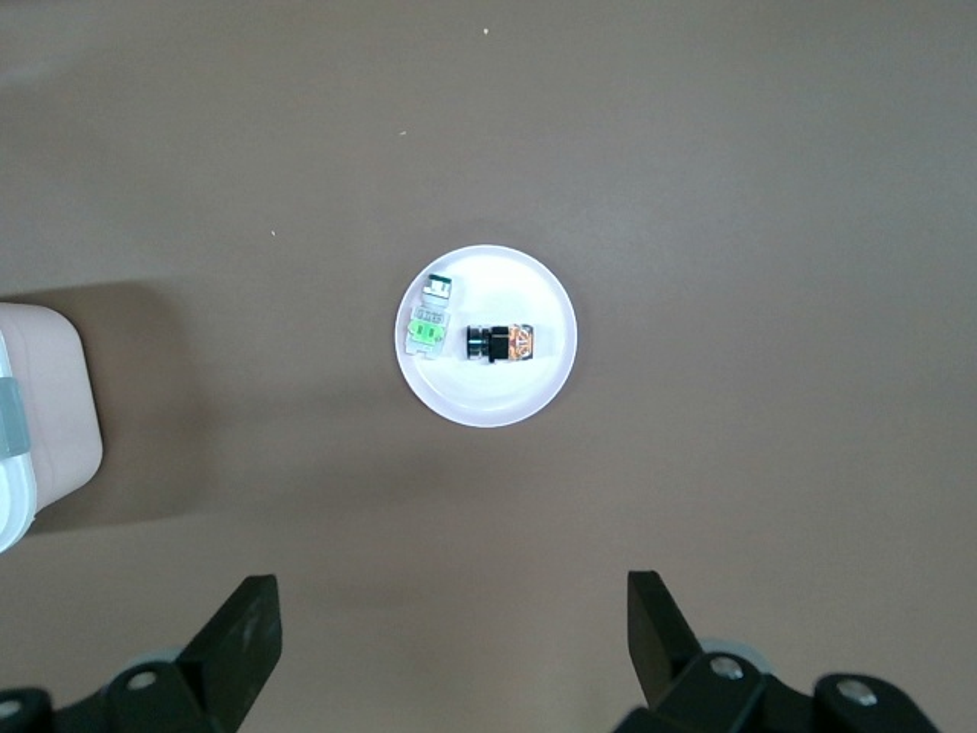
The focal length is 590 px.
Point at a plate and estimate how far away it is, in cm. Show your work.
Pixel: (499, 286)
Edges: (394, 335), (576, 335)
Apparent size = 576 − 394 = 182 px
Real size ≈ 18.5 cm
Distance = focal length × real size ÷ apparent size = 590 × 18.5 ÷ 182 = 60.0 cm
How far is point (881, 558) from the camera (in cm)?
63.6
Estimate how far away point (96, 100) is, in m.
0.596
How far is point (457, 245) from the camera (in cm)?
60.7
